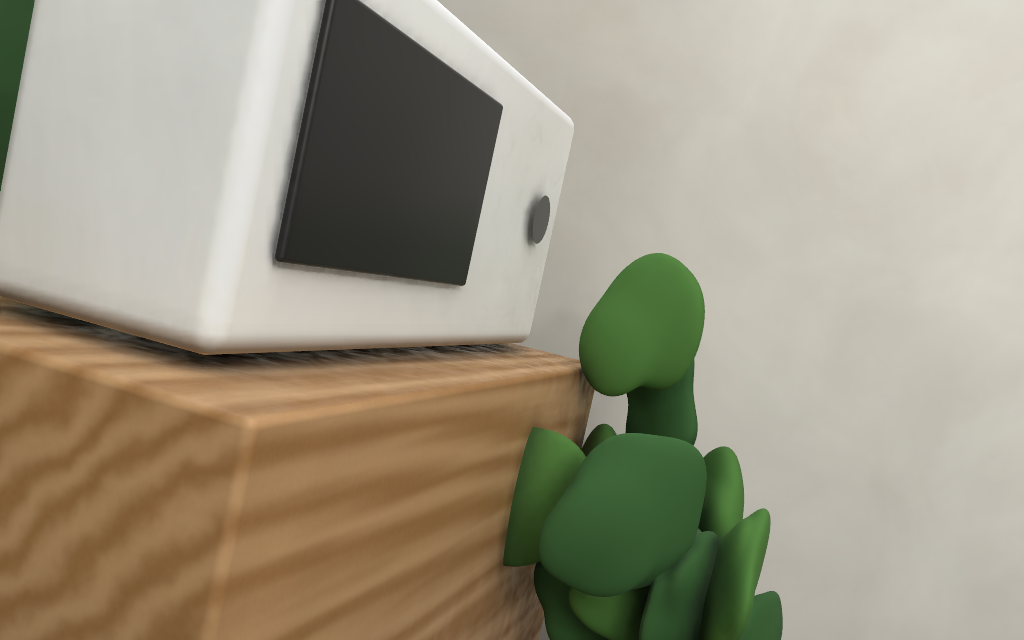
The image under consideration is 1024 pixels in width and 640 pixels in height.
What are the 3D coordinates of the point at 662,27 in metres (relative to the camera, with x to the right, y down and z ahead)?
(0.292, -0.567, 1.722)

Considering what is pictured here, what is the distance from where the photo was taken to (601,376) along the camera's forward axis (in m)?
1.280

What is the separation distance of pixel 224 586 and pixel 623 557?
576 millimetres

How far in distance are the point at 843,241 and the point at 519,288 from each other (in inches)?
26.81

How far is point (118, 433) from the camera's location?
1.902 ft

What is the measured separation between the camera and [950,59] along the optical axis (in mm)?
1559

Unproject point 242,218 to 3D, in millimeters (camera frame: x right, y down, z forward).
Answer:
(-200, -75, 658)

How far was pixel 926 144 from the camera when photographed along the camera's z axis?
1.570 meters

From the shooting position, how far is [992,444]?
1531mm

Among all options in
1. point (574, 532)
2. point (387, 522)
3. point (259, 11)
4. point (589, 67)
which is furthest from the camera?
point (589, 67)

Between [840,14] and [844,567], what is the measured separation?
1.004m

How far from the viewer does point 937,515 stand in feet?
5.107

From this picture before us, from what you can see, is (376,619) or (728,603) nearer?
(376,619)

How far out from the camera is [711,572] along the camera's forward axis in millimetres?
1105

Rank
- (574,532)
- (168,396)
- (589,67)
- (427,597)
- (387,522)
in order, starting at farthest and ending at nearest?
(589,67) > (574,532) > (427,597) > (387,522) > (168,396)

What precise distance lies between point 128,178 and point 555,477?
636mm

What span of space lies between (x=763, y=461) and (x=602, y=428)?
439 millimetres

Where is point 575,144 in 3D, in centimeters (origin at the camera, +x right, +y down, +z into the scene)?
(12.7, -35.1, 177.5)

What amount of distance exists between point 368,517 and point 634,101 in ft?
3.996

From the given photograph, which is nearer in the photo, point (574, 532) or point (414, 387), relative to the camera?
point (414, 387)

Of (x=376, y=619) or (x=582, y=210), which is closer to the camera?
(x=376, y=619)

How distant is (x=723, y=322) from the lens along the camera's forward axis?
167.8 centimetres

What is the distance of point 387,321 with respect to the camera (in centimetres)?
91.3
